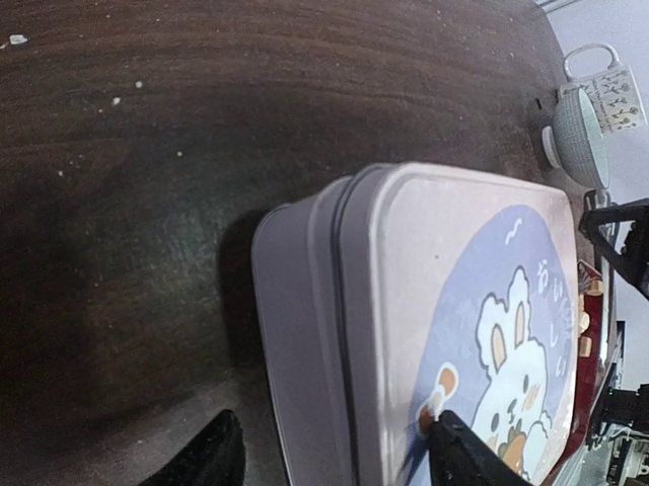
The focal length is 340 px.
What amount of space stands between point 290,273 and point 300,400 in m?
0.041

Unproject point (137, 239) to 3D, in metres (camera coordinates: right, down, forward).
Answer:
(-0.067, -0.005, 0.104)

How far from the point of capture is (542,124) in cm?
31.9

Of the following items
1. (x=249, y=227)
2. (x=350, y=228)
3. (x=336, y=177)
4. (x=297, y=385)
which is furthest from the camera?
(x=336, y=177)

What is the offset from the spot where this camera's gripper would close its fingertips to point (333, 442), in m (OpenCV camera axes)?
(-0.001, 0.003, -0.003)

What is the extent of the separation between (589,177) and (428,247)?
0.301 metres

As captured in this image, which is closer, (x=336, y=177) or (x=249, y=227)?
(x=249, y=227)

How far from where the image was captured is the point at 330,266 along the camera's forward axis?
0.083 meters

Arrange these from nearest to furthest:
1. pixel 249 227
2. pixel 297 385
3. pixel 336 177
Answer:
pixel 297 385 → pixel 249 227 → pixel 336 177

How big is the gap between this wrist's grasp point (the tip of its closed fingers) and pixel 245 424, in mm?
47

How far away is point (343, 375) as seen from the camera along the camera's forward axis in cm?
8.4

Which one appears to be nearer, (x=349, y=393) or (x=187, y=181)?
(x=349, y=393)

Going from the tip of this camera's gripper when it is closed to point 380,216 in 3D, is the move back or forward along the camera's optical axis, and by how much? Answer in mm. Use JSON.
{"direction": "back", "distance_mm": 17}

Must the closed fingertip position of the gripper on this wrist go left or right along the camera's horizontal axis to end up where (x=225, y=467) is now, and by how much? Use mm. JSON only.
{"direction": "left", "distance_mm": 31}

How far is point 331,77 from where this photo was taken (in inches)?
6.08

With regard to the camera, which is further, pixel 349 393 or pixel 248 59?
pixel 248 59

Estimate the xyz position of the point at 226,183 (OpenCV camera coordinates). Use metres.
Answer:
(-0.041, -0.026, 0.123)

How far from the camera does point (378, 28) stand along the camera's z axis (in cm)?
17.8

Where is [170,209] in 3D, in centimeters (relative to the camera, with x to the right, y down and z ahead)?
(-5.8, -1.6, 11.1)

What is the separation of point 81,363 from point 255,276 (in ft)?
0.234

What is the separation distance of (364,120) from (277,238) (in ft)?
0.301

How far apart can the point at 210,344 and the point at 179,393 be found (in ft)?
0.071

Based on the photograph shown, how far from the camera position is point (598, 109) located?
1.079 feet

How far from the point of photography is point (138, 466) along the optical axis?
94 millimetres

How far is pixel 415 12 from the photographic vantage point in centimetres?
20.2

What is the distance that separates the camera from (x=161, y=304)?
0.107 meters

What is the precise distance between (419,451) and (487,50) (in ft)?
1.072
